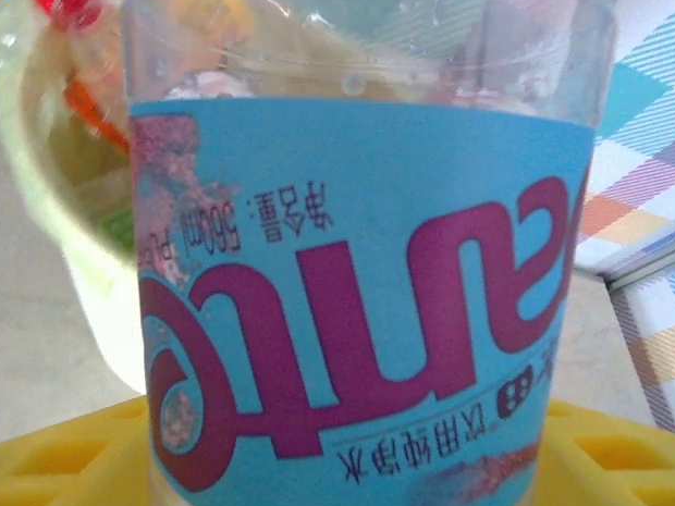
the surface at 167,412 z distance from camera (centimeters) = 6
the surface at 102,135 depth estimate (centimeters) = 27
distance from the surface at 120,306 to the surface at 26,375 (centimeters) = 29
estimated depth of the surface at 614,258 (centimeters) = 83
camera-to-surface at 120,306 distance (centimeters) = 20
